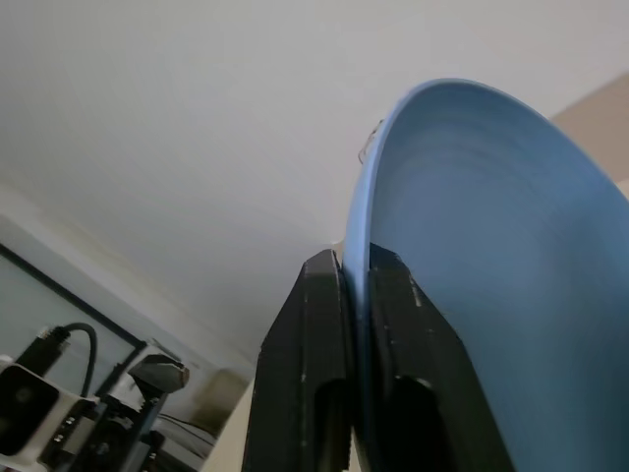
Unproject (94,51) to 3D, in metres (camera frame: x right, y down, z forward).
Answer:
(-0.438, -0.382, 0.793)

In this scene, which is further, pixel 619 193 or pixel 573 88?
pixel 573 88

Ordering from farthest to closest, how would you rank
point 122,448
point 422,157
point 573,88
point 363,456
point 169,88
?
1. point 169,88
2. point 573,88
3. point 122,448
4. point 422,157
5. point 363,456

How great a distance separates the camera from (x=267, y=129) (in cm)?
76.9

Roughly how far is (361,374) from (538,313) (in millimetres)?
132

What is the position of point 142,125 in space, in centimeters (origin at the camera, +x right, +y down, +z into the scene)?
(-37.6, -25.5, 88.4)

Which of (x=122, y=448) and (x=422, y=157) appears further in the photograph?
(x=122, y=448)

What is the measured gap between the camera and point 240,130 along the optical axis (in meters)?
0.792

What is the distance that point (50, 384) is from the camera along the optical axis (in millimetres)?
234

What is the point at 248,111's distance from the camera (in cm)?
76.0

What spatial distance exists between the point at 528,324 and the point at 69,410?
0.254 metres

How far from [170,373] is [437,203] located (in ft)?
0.638

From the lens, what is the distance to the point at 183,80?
30.23 inches

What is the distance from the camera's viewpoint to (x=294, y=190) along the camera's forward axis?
33.17 inches

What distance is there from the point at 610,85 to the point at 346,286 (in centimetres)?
54.4

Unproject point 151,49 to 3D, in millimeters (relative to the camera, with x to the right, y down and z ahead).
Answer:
(-305, -367, 755)

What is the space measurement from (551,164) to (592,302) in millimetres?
64

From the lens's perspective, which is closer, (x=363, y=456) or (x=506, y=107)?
(x=363, y=456)

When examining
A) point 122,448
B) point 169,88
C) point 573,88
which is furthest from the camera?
point 169,88

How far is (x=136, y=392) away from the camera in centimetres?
24.7

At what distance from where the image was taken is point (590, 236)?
0.586ft

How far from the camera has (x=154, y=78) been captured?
0.786m

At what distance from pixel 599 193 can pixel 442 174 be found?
9.0cm
